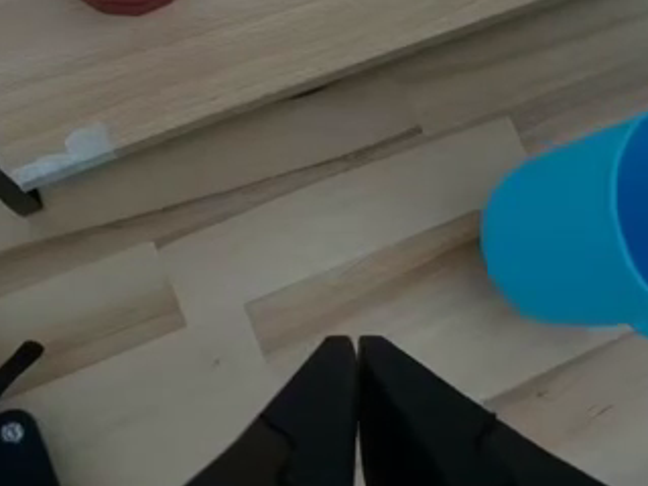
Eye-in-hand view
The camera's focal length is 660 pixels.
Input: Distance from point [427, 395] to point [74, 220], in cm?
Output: Approximately 27.9 centimeters
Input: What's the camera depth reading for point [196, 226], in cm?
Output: Approximately 33.2 centimeters
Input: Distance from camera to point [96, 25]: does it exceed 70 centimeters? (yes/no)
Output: No
